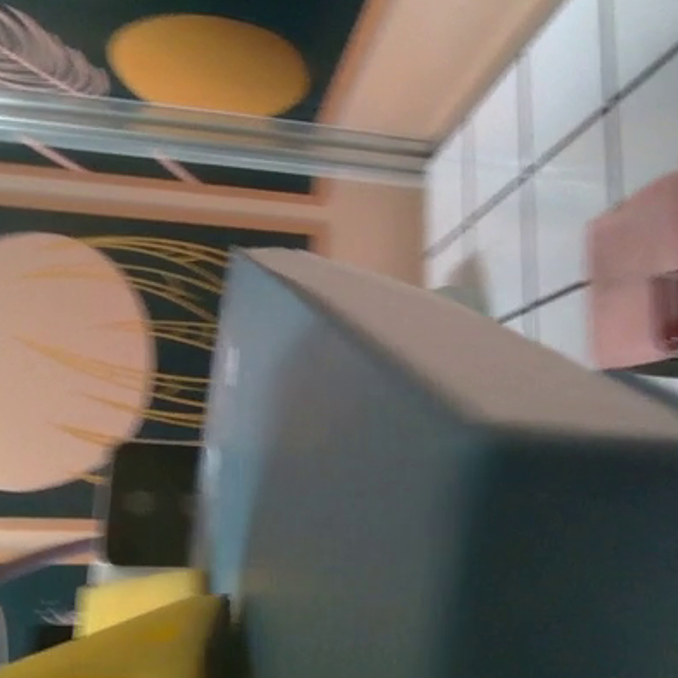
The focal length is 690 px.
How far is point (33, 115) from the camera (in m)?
0.68
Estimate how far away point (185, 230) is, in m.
0.71
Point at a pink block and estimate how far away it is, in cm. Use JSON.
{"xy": [665, 229], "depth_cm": 27.5}
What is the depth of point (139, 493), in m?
0.22
